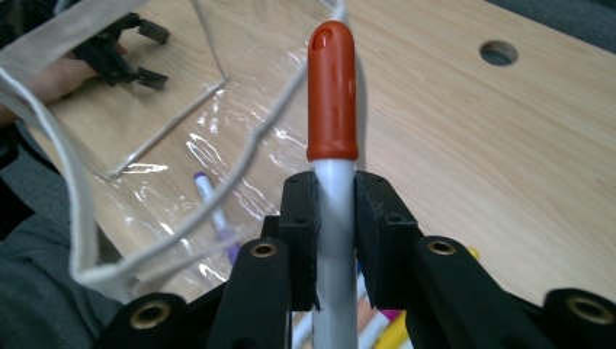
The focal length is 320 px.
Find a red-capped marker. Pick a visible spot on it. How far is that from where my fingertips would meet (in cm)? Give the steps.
Where the fingertips would meet: pixel (332, 193), depth: about 11.2 cm
Red-capped marker: pixel (333, 95), depth: about 10.7 cm
Forward = object depth - fingertip depth = 10.7 - 11.2 = -0.5 cm
Right of the fingertips: about 0.0 cm
Down from the fingertips: about -3.3 cm
Total distance = sqrt(forward^2 + right^2 + down^2) = sqrt((-0.5)^2 + 0.0^2 + (-3.3)^2) = 3.3 cm
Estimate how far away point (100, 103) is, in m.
0.44
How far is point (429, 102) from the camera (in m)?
0.40
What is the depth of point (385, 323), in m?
0.28
